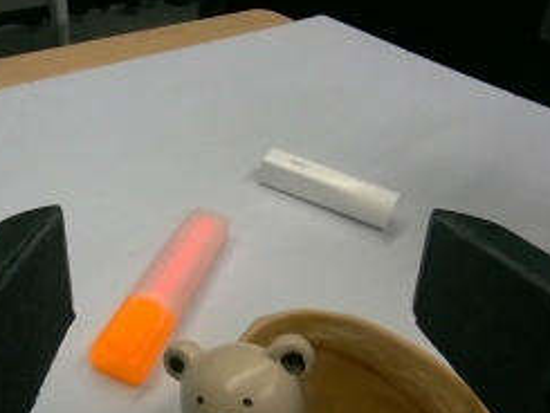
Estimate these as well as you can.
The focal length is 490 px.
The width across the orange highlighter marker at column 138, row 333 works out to 1.0 inches.
